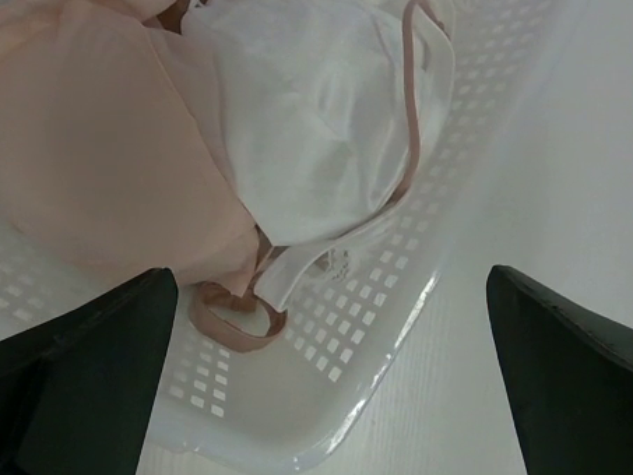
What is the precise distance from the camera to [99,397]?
0.105 metres

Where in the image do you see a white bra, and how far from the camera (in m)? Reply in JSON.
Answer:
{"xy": [319, 112], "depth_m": 0.234}

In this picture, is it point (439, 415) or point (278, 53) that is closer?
point (278, 53)

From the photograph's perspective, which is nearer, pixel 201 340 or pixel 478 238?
pixel 201 340

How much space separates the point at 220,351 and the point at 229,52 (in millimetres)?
156

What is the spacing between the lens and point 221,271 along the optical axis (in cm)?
28.8

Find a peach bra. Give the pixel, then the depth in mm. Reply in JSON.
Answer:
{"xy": [95, 140], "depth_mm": 238}

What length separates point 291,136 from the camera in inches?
9.30

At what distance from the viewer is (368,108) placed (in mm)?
247

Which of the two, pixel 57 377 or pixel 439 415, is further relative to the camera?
pixel 439 415

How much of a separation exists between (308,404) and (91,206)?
0.135 metres

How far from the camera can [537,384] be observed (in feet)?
0.375

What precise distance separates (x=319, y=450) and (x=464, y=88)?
19.9 centimetres

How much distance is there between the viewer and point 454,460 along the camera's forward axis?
14.84 inches

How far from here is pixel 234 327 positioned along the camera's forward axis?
30.2 cm

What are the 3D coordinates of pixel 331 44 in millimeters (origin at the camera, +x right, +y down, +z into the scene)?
(7, -88, 243)

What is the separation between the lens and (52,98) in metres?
0.237

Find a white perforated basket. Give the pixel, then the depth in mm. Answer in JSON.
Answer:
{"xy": [500, 140], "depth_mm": 260}

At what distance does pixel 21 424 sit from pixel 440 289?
0.317 m

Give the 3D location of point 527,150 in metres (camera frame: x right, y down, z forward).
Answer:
(0.149, -0.062, 0.380)
